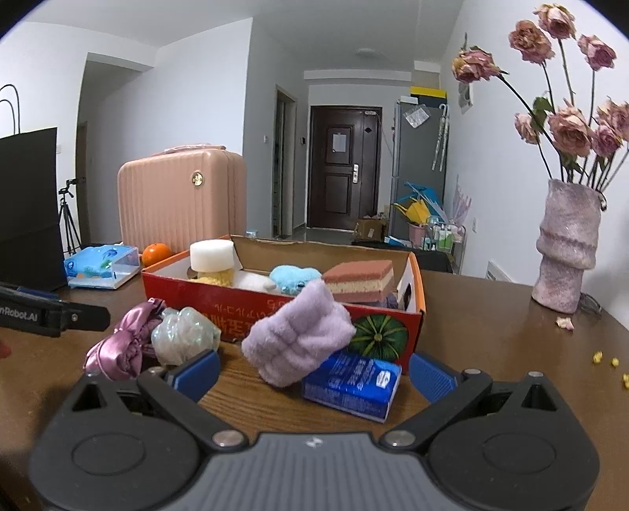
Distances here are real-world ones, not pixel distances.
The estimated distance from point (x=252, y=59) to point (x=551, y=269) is 311 cm.
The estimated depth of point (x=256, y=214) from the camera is 315 cm.
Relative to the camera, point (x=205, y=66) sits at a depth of 227 cm.
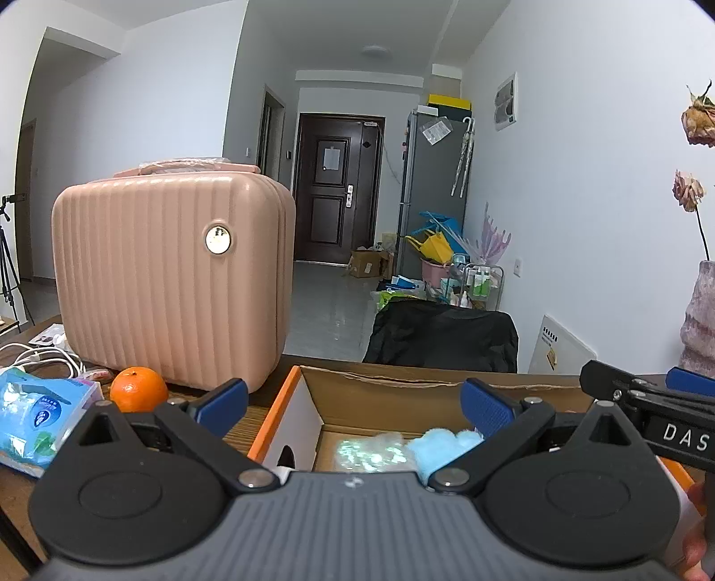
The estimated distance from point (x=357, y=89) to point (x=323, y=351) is 352 cm.
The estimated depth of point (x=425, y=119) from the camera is 247 cm.
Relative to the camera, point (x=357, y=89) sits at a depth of 382 cm.
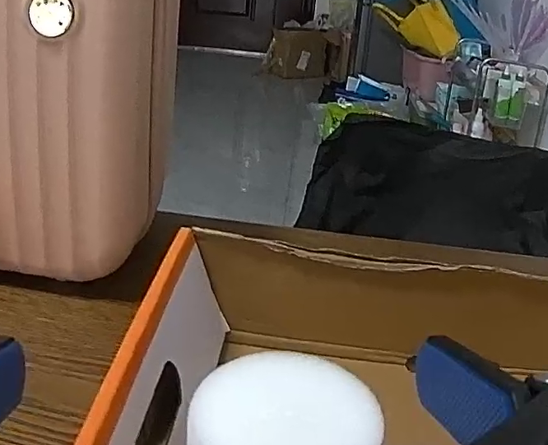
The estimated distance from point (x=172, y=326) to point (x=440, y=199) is 92 cm.
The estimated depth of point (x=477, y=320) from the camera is 33 cm.
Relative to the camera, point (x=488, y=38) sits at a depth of 208 cm.
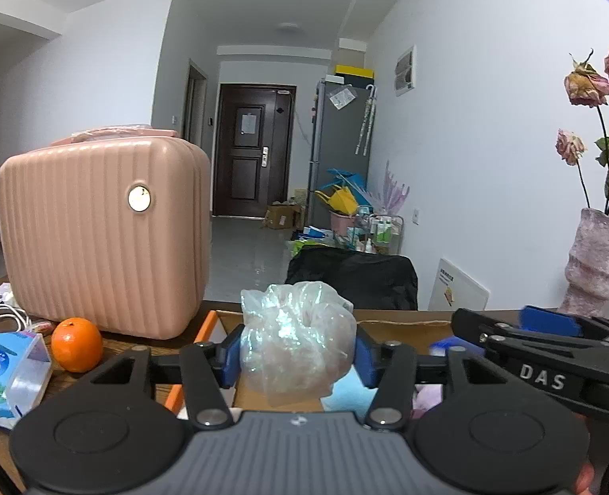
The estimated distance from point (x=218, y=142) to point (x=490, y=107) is 397 cm.
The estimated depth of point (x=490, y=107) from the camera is 94 cm.
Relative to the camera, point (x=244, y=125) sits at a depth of 414 cm.
